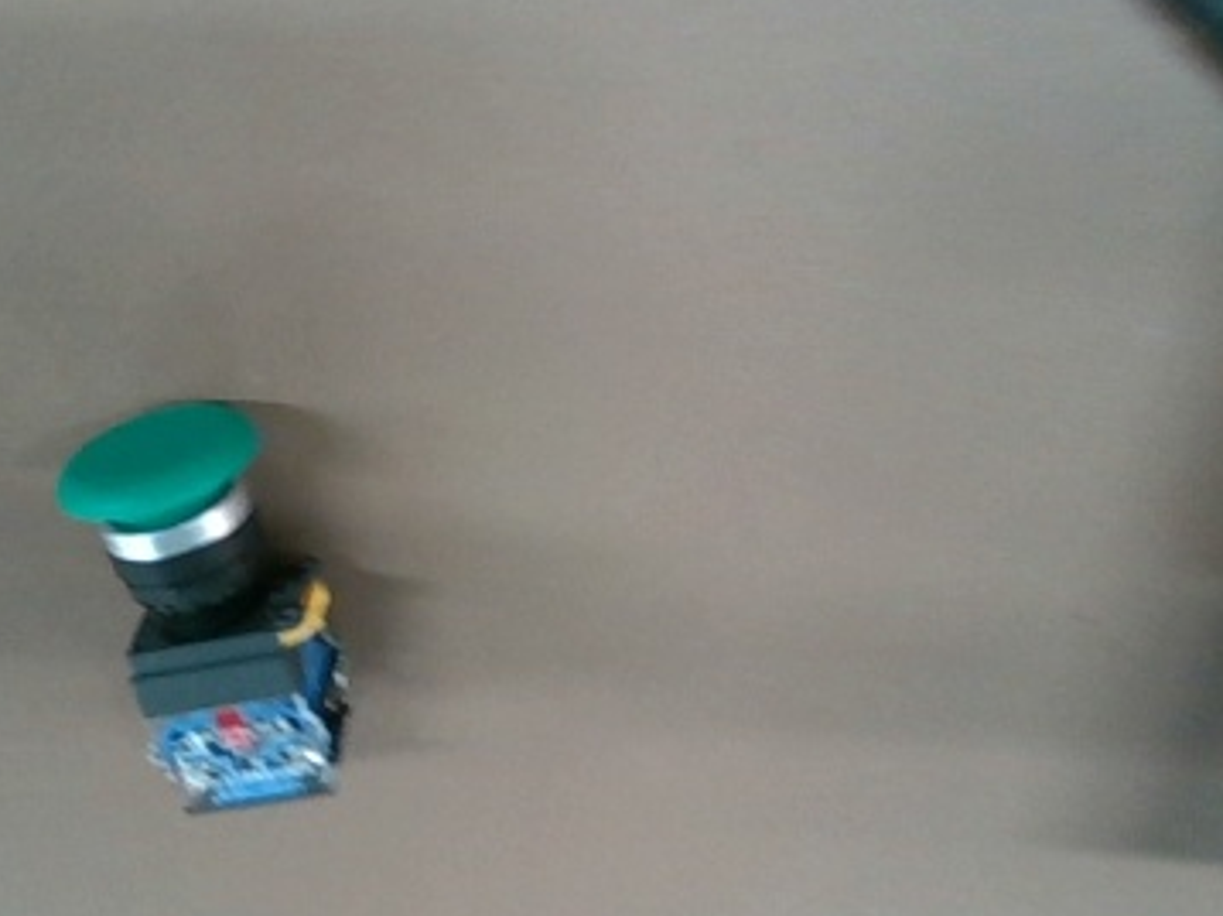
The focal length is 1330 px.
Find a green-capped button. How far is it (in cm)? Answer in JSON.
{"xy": [158, 466], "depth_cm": 24.5}
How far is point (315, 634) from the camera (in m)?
0.27
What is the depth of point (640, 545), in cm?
26.9
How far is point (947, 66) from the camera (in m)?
0.22
